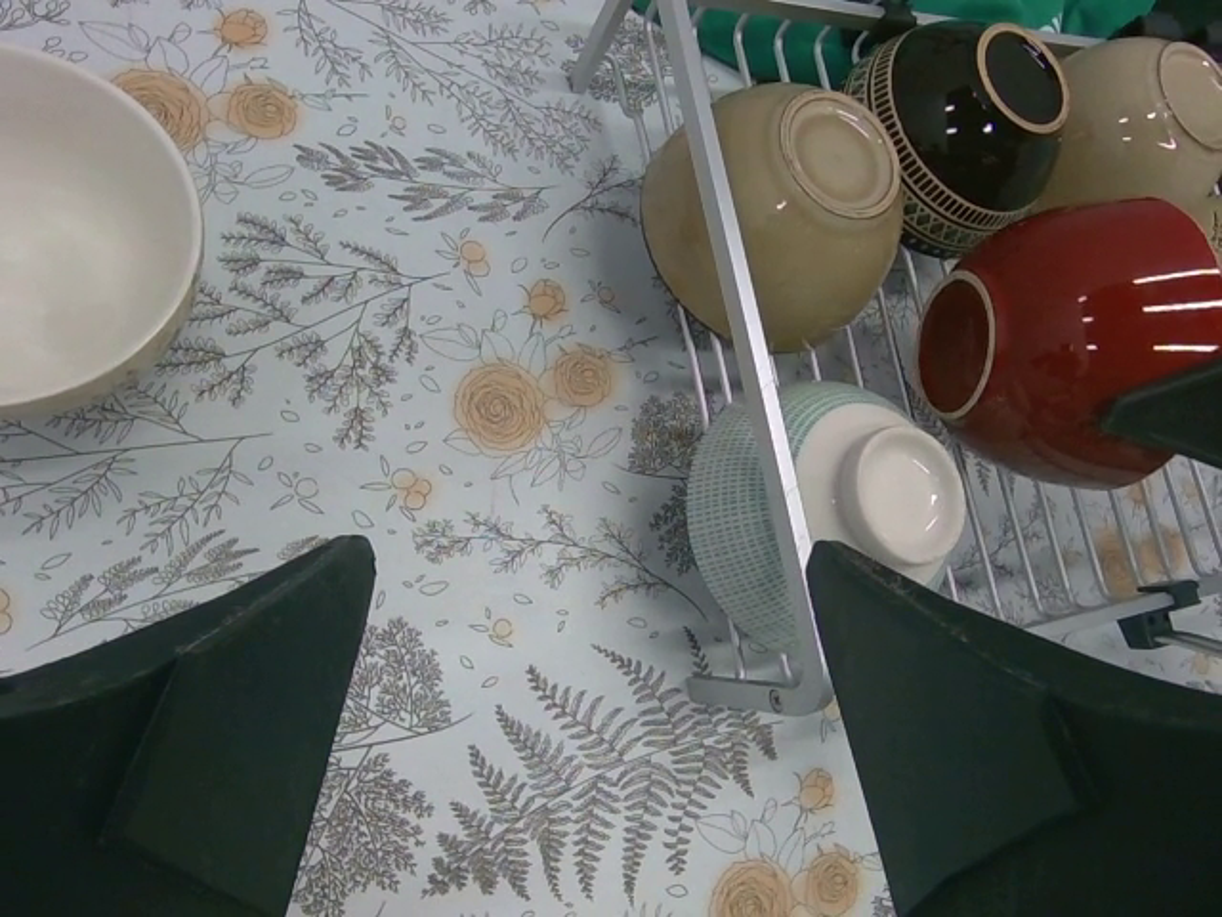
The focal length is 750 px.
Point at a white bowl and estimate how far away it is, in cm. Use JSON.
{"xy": [100, 201], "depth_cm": 26.2}
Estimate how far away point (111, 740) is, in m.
0.071
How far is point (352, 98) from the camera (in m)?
0.328
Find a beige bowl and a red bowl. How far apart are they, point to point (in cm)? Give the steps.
Beige bowl: at (812, 167), depth ≈ 27.0 cm
Red bowl: at (1083, 304), depth ≈ 25.4 cm
Offset across the image ≈ 10.3 cm
Depth offset = 27.0 - 25.4 = 1.6 cm
Straight-line distance = sqrt(offset across the image^2 + depth offset^2) = sqrt(10.3^2 + 1.6^2) = 10.4 cm
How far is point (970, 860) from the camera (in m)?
0.087
